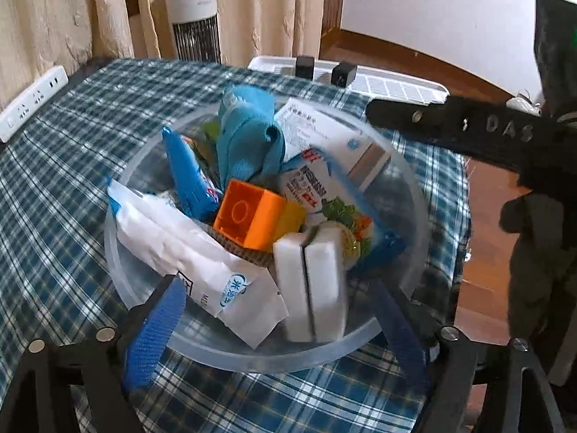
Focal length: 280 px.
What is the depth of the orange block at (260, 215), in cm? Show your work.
True span ≈ 3.2 cm
Endpoints: (247, 248), (270, 191)
Span in the image = √((270 - 247)² + (248 - 191)²) = 61 px
Distance = focal length · true span / span in the image = 280 · 3.2 / 61 = 14.7 cm
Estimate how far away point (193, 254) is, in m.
0.14
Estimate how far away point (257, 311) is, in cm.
13.4
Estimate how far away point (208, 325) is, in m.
0.16
